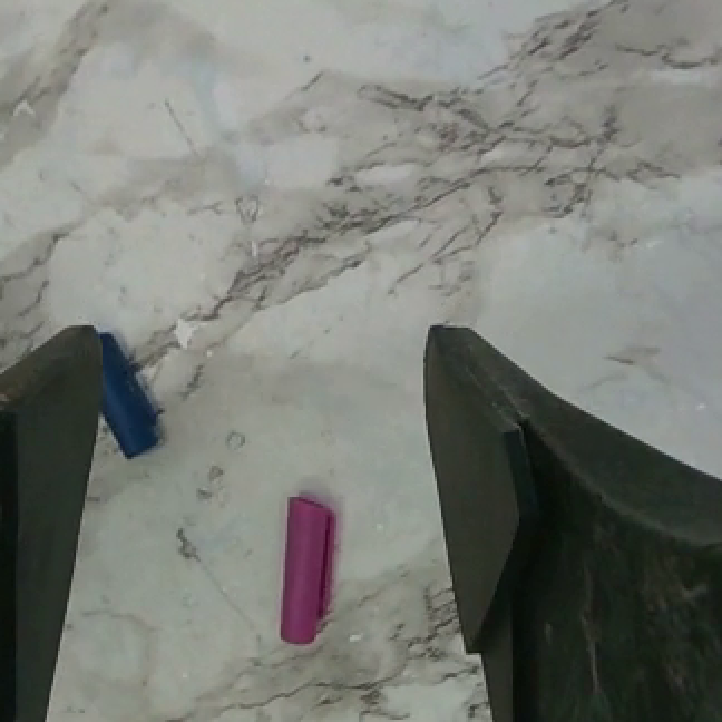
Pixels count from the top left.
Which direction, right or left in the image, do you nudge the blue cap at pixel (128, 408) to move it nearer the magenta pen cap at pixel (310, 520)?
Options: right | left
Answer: right
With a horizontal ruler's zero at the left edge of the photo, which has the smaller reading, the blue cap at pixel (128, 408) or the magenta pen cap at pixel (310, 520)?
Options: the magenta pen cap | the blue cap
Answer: the blue cap
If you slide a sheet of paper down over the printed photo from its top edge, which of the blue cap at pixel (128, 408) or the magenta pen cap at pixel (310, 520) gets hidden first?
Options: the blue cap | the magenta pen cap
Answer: the blue cap
